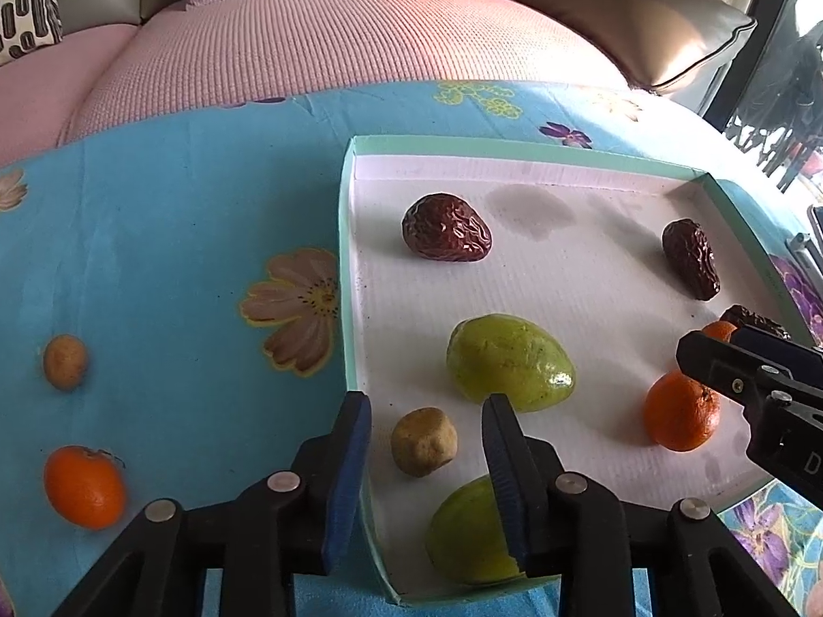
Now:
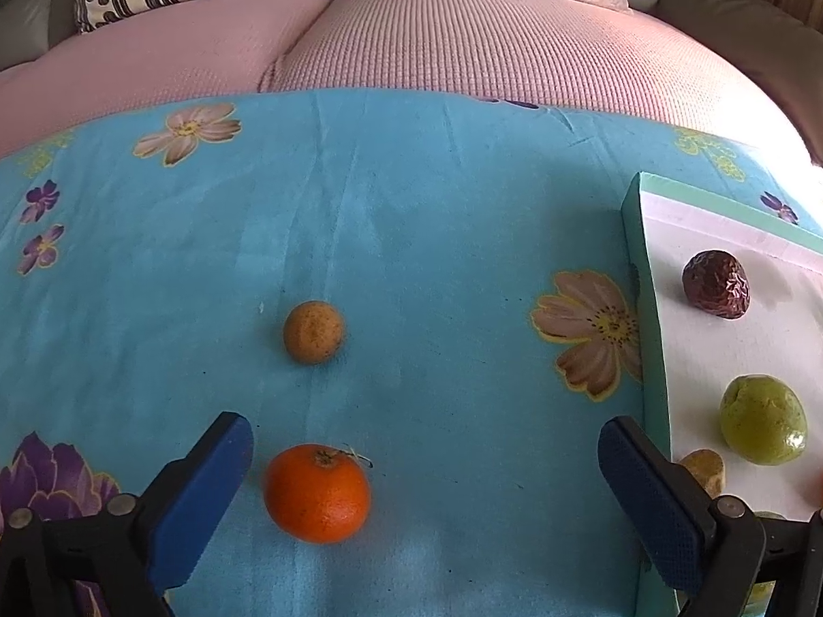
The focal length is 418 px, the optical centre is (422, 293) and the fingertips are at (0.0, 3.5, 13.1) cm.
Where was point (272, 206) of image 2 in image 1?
[43, 258]
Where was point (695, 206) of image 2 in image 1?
[430, 154]
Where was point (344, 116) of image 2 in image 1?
[103, 158]
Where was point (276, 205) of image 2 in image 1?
[46, 257]
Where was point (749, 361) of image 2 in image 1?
[506, 300]
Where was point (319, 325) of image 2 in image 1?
[61, 355]
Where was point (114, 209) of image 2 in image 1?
out of view
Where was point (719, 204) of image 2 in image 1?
[466, 146]
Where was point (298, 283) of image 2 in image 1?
[61, 322]
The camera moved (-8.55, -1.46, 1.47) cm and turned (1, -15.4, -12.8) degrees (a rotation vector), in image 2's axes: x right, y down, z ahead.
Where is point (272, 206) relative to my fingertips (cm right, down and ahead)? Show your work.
In image 1: (43, 258)
Lens distortion: too large to triangulate
Depth ≈ 22.2 cm
Right of the camera ≈ -8.5 cm
Down from the camera ≈ -5.0 cm
Offset = (right, down, depth) − fingertips = (-8.5, -5.0, 22.2) − (0.0, 3.5, 13.1) = (-8.5, -8.5, 9.1) cm
Between the fingers? no
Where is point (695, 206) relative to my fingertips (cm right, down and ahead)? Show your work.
In image 1: (430, 154)
Lens distortion: too large to triangulate
Depth ≈ 22.0 cm
Right of the camera ≈ 17.3 cm
Down from the camera ≈ -5.6 cm
Offset = (right, down, depth) − fingertips = (17.3, -5.6, 22.0) − (0.0, 3.5, 13.1) = (17.3, -9.1, 8.9) cm
Between the fingers? no
